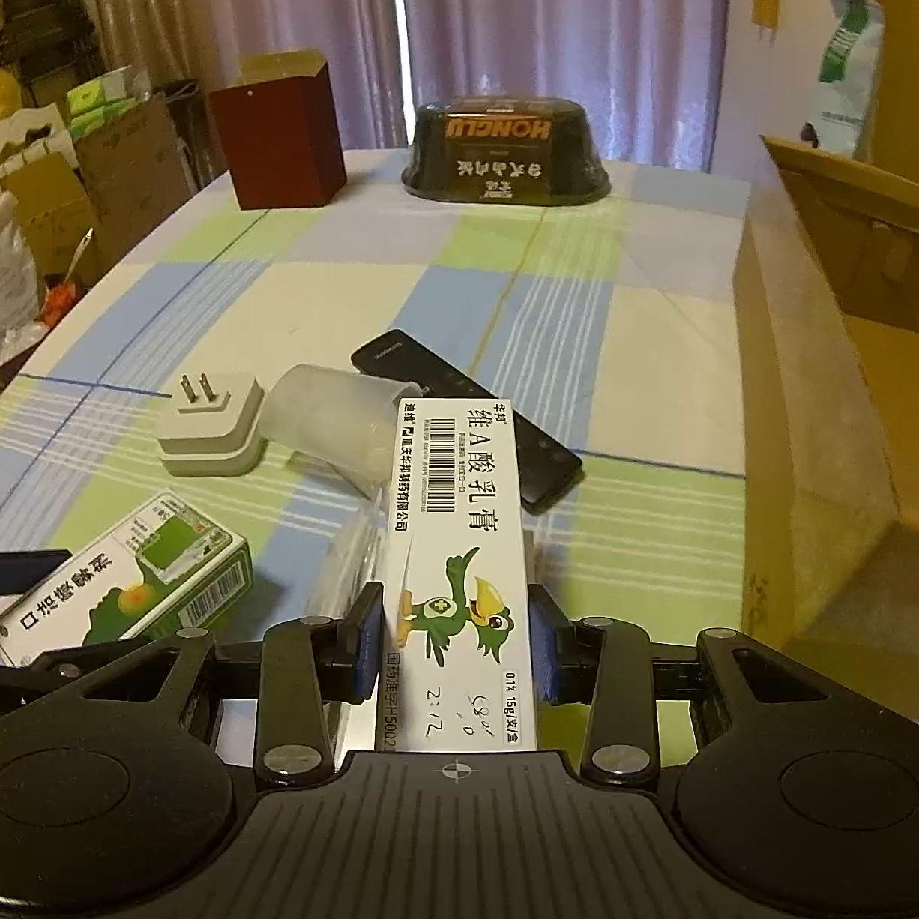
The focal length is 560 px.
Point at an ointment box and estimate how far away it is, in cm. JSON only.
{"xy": [458, 545], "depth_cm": 13.9}
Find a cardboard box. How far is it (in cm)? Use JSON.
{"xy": [908, 410], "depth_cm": 29.6}
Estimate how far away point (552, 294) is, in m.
0.39
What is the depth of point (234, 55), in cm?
121.2
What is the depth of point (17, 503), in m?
0.29
